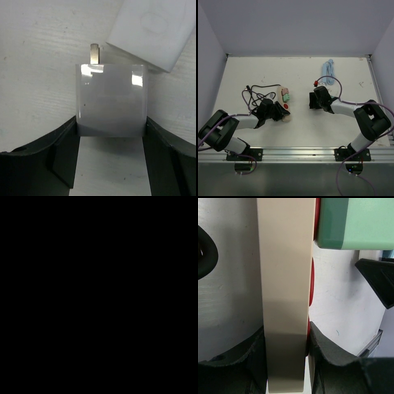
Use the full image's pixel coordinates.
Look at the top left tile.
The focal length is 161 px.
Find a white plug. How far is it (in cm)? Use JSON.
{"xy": [111, 100], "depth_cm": 12.1}
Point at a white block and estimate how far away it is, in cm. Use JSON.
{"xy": [157, 28], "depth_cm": 10.8}
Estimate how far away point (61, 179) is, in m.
0.09
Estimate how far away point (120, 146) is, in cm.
16.5
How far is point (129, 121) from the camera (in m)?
0.12
